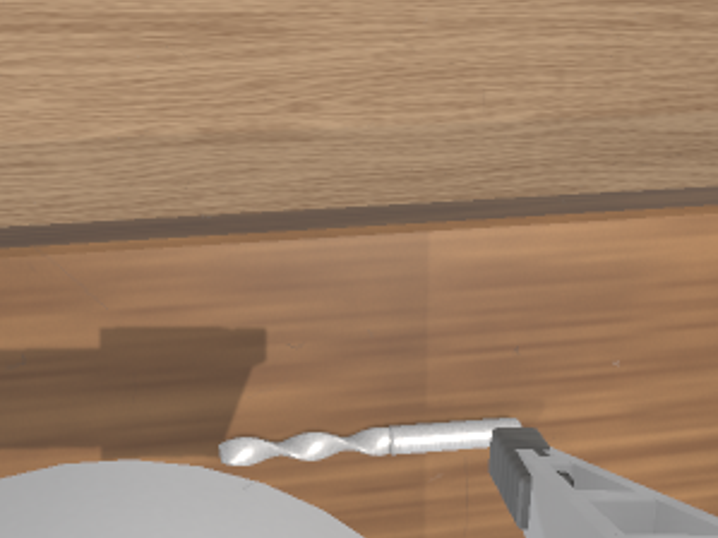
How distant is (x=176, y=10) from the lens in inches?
42.41

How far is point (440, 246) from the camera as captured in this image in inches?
9.86

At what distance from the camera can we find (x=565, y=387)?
0.273 metres

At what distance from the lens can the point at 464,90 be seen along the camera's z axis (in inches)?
47.43

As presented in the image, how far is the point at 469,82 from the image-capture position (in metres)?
1.204

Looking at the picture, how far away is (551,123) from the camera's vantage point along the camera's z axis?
1.251m

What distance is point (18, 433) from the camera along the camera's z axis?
9.14 inches

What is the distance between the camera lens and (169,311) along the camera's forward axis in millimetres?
235
